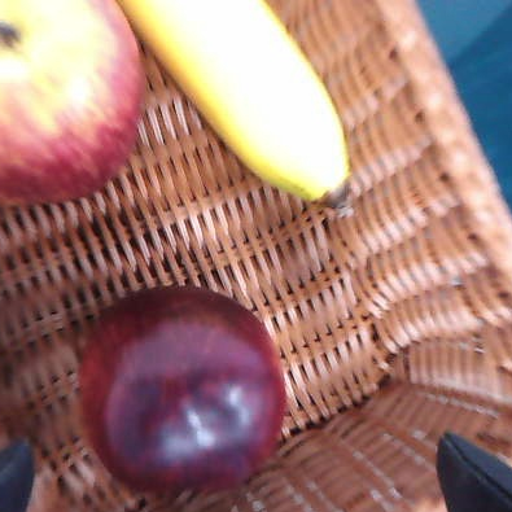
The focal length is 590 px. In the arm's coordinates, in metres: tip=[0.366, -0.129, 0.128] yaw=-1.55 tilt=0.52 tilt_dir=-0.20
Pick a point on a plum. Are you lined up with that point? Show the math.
Plum: pixel (183, 388)
Where the gripper would land: (227, 442)
Gap right in the picture ≈ -0.012 m
Gap up in the picture ≈ 0.014 m
Picture right, in the arm's axes = (cos(yaw), sin(yaw)) = (cos(-1.55), sin(-1.55)) = (0.021, -1.000)
Picture up, in the arm's axes = (-sin(yaw), cos(yaw)) = (1.000, 0.021)
Move = gap right · picture right + gap up · picture up = -0.012 · (0.021, -1.000) + 0.014 · (1.000, 0.021) = (0.014, 0.012) m
Target = tip + move = (0.366, -0.129) + (0.014, 0.012) = (0.380, -0.117) m
Distance to move = √(0.014² + 0.012²) = 0.018 m
Lined up (within 0.02 m)? 0.018 < 0.02, so yes
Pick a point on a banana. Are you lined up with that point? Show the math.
Banana: pixel (249, 90)
Where the gripper would land: (227, 442)
Gap right in the picture ≈ 0.008 m
Gap up in the picture ≈ 0.107 m
Picture right, in the arm's axes = (cos(yaw), sin(yaw)) = (cos(-1.55), sin(-1.55)) = (0.021, -1.000)
Picture up, in the arm's axes = (-sin(yaw), cos(yaw)) = (1.000, 0.021)
Move = gap right · picture right + gap up · picture up = 0.008 · (0.021, -1.000) + 0.107 · (1.000, 0.021) = (0.107, -0.006) m
Target = tip + move = (0.366, -0.129) + (0.107, -0.006) = (0.473, -0.135) m
Distance to move = √(0.107² + (-0.006)²) = 0.107 m
Lined up (within 0.02 m)? 0.107 ≥ 0.02, so no
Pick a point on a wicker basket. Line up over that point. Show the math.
Wicker basket: pixel (424, 325)
Where the gripper would land: (227, 442)
Gap right in the picture ≈ 0.074 m
Gap up in the picture ≈ 0.037 m
Picture right, in the arm's axes = (cos(yaw), sin(yaw)) = (cos(-1.55), sin(-1.55)) = (0.021, -1.000)
Picture up, in the arm's axes = (-sin(yaw), cos(yaw)) = (1.000, 0.021)
Move = gap right · picture right + gap up · picture up = 0.074 · (0.021, -1.000) + 0.037 · (1.000, 0.021) = (0.039, -0.073) m
Target = tip + move = (0.366, -0.129) + (0.039, -0.073) = (0.405, -0.202) m
Distance to move = √(0.039² + (-0.073)²) = 0.083 m
Lined up before moving (within 0.02 m)? 0.083 ≥ 0.02, so no
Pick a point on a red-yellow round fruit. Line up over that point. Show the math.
Red-yellow round fruit: pixel (8, 97)
Where the gripper would land: (227, 442)
Gap right in the picture ≈ -0.056 m
Gap up in the picture ≈ 0.087 m
Picture right, in the arm's axes = (cos(yaw), sin(yaw)) = (cos(-1.55), sin(-1.55)) = (0.021, -1.000)
Picture up, in the arm's axes = (-sin(yaw), cos(yaw)) = (1.000, 0.021)
Move = gap right · picture right + gap up · picture up = -0.056 · (0.021, -1.000) + 0.087 · (1.000, 0.021) = (0.086, 0.058) m
Target = tip + move = (0.366, -0.129) + (0.086, 0.058) = (0.452, -0.071) m
Distance to move = √(0.086² + 0.058²) = 0.104 m
Lined up before moving (within 0.02 m)? 0.104 ≥ 0.02, so no
